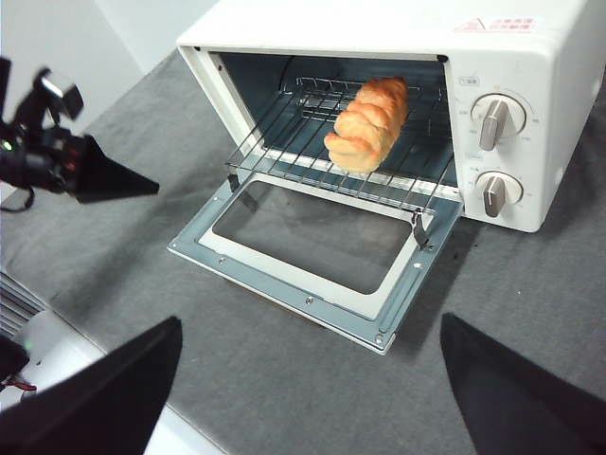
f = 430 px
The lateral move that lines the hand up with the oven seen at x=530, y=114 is 14.5 cm right.
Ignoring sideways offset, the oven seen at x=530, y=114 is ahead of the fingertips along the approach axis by 18.8 cm.
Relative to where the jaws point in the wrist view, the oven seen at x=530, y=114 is 3.8 cm up.
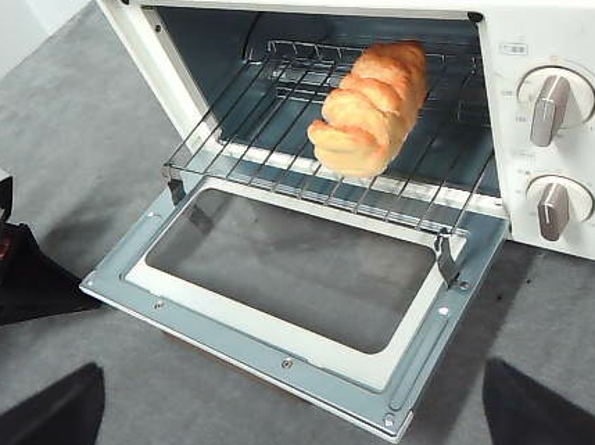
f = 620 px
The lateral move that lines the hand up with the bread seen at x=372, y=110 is 5.0 cm right.
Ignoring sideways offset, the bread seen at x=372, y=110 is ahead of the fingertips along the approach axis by 29.4 cm.
